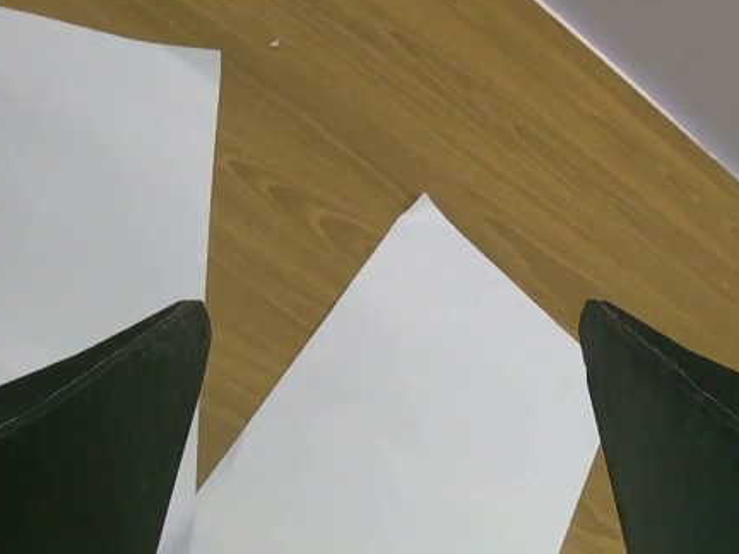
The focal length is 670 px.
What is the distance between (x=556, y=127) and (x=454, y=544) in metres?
0.33

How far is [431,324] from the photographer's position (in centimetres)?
42.9

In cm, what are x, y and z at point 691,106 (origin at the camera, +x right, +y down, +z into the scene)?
(30.9, -16.3, 60.9)

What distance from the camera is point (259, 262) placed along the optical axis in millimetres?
388

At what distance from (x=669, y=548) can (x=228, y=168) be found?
0.34 metres

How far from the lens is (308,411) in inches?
14.85

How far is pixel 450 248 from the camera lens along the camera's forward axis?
453mm

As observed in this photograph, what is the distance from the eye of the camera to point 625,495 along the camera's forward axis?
4.76 inches

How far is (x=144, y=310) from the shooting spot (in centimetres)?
35.3

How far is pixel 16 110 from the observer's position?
350 millimetres

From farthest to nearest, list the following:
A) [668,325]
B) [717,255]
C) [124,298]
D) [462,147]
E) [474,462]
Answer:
1. [717,255]
2. [668,325]
3. [462,147]
4. [474,462]
5. [124,298]

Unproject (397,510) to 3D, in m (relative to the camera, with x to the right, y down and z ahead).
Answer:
(0.017, 0.130, 0.384)

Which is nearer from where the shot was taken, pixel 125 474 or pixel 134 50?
pixel 125 474

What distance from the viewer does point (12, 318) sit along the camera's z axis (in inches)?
12.78

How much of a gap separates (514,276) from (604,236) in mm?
107

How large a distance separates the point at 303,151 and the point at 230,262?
9.0 centimetres

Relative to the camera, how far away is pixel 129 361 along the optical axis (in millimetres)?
115

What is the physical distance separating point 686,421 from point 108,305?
12.10 inches

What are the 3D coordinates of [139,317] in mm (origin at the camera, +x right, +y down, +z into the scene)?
(-116, 20, 350)

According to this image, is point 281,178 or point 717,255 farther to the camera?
point 717,255

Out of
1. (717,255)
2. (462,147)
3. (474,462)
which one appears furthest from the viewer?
(717,255)

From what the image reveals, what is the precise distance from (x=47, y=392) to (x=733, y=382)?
0.10m

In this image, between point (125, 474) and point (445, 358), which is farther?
point (445, 358)
